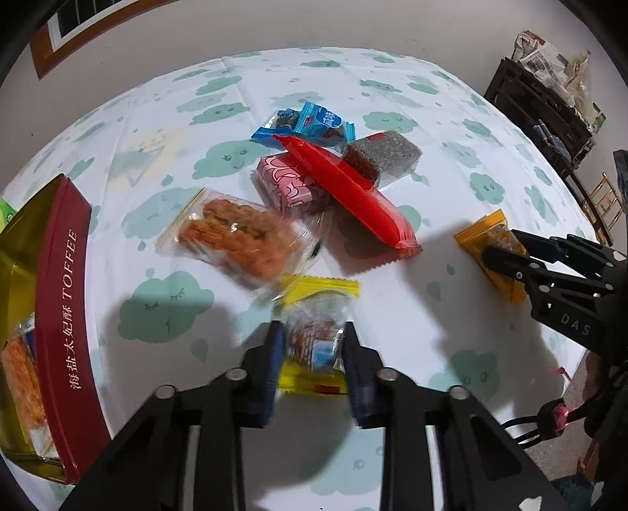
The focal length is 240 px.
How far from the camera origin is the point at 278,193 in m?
0.145

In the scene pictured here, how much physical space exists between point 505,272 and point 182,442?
0.197 m

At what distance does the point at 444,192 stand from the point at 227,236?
0.597 ft

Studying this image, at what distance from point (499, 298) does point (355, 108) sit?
0.244 metres

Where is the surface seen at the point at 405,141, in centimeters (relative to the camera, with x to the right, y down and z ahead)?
(7.7, -10.5, 17.1)

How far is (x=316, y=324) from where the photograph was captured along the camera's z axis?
0.368ft

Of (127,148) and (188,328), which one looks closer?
(188,328)

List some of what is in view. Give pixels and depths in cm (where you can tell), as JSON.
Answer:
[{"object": "yellow snack pack", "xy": [318, 338], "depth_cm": 10.8}, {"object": "toffee tin", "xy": [67, 299]}, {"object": "clear cracker bag", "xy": [240, 240]}, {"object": "table", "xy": [393, 79], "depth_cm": 30.4}, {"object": "pink pack", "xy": [291, 189], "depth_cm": 13.9}]

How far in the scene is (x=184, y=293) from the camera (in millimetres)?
132

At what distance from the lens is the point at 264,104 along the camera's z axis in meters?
0.224

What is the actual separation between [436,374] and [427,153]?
0.675 ft

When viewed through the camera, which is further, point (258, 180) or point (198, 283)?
point (258, 180)

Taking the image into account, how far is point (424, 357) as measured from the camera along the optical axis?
12.6 centimetres

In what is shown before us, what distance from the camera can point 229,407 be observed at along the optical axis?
6.1 centimetres

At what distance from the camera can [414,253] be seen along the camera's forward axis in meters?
0.155

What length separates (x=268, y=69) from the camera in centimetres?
28.1

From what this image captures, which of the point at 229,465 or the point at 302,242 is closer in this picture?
the point at 229,465

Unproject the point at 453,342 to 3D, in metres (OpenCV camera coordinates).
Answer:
(0.090, 0.048, 0.131)
